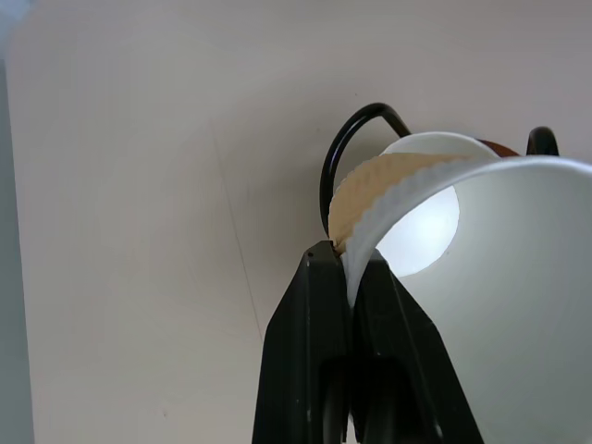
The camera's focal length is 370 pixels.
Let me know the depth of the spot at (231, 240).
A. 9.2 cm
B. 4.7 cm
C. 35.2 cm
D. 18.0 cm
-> C
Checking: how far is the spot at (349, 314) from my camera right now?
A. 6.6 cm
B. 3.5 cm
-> A
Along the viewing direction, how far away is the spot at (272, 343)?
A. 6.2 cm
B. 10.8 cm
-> A
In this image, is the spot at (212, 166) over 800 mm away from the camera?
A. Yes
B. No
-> B
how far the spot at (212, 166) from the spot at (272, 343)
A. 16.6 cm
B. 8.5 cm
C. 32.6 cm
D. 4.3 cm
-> C
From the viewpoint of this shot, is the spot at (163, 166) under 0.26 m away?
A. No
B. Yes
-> A
